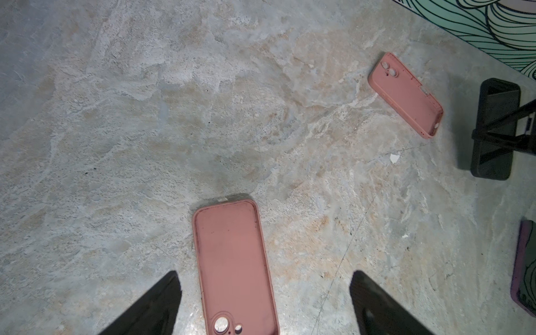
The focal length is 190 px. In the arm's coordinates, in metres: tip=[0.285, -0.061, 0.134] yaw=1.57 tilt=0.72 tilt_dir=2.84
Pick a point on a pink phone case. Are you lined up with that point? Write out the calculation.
Pink phone case: at (391, 79)
Where the gripper would land if it went straight down: (234, 245)
Error right in the picture ~ 0.267 m
Error up in the picture ~ 0.246 m
Picture right, in the arm's axes = (cos(yaw), sin(yaw)) = (cos(1.57), sin(1.57)) = (0.001, 1.000)
Picture up, in the arm's axes = (-sin(yaw), cos(yaw)) = (-1.000, 0.001)
Move = error right * picture right + error up * picture up = 0.267 * (0.001, 1.000) + 0.246 * (-1.000, 0.001) = (-0.246, 0.267) m
Target = tip + move = (0.285, -0.061) + (-0.246, 0.267) = (0.039, 0.206) m
Distance to move = sqrt((-0.246)**2 + 0.267**2) = 0.363 m
Lined up (within 0.02 m)? 0.363 >= 0.02, so no
